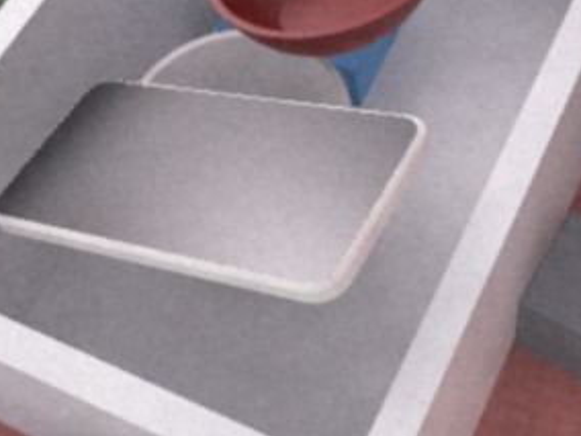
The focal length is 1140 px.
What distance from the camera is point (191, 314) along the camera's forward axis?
1.562 ft

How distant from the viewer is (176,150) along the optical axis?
386 mm

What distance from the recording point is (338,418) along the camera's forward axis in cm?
44.6

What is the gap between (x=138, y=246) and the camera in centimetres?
36.0

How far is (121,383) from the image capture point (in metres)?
0.339
